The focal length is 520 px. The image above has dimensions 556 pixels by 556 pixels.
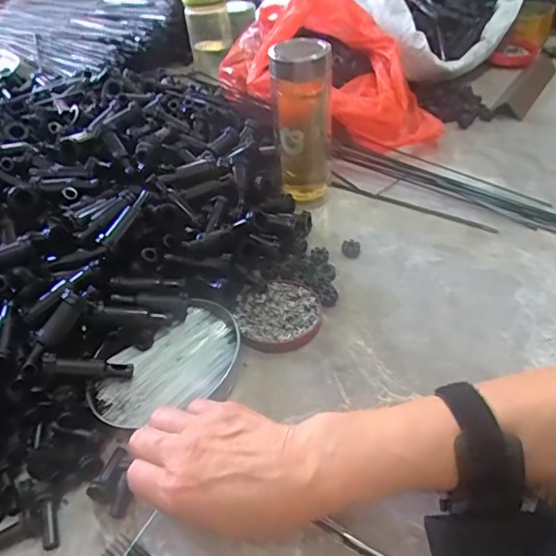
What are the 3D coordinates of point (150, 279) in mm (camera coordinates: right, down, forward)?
(-112, 2, 455)

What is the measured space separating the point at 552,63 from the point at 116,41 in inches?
29.32

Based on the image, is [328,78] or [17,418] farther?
[328,78]

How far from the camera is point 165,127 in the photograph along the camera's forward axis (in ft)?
1.961

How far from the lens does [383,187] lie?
0.635 meters

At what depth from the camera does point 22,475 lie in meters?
0.368

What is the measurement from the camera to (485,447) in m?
0.284

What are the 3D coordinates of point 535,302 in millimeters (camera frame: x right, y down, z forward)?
(237, 23, 474)

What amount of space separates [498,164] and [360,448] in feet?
1.622

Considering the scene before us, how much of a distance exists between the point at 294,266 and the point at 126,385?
0.198 metres

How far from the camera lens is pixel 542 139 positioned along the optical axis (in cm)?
70.4

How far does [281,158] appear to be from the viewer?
60.1 cm

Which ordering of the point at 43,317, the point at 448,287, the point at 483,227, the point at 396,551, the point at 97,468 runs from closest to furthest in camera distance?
the point at 396,551, the point at 97,468, the point at 43,317, the point at 448,287, the point at 483,227

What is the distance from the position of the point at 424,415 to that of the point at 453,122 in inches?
22.01

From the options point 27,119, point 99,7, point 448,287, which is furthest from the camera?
point 99,7

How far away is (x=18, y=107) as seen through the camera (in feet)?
2.133

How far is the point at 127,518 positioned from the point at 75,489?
0.156 feet

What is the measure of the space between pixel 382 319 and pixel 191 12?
60.6cm

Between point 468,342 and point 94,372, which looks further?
point 468,342

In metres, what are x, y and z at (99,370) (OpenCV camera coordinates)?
(-0.139, 0.072, 0.400)

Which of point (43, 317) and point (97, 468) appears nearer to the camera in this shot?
point (97, 468)

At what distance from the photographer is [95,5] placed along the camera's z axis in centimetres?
103.8

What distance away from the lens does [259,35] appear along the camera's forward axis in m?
0.803
